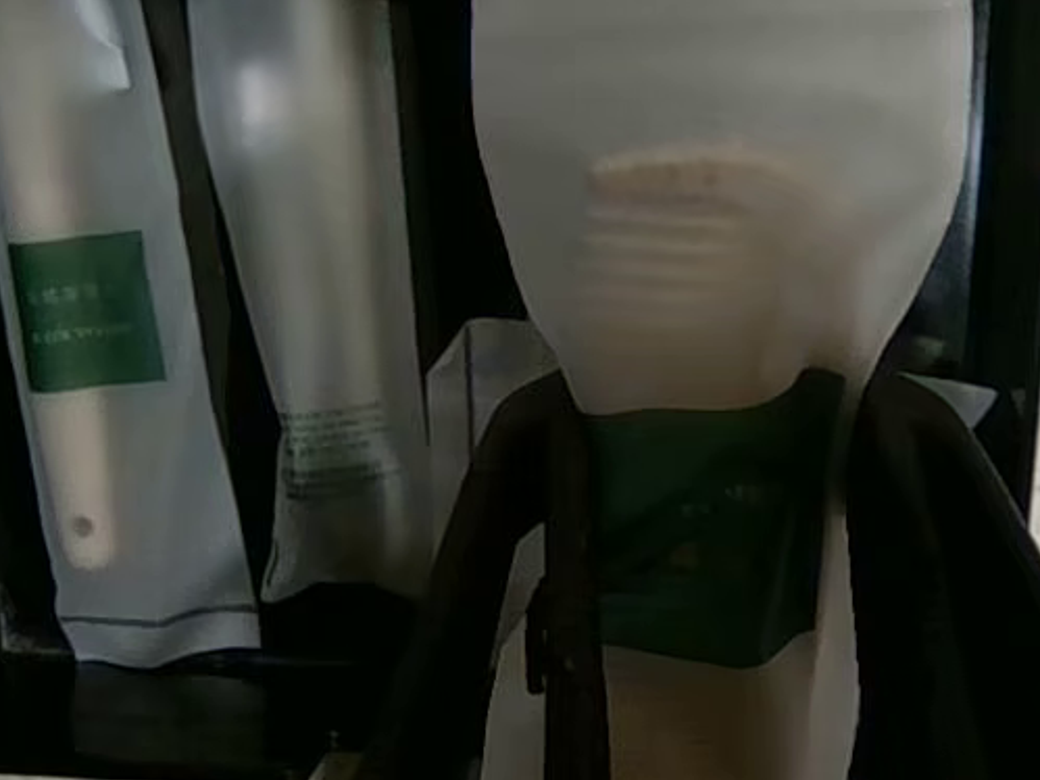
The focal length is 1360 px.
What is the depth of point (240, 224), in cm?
24.6
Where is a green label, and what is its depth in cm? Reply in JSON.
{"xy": [88, 340], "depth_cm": 25.1}
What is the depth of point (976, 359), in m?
0.230
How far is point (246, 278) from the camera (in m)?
0.249
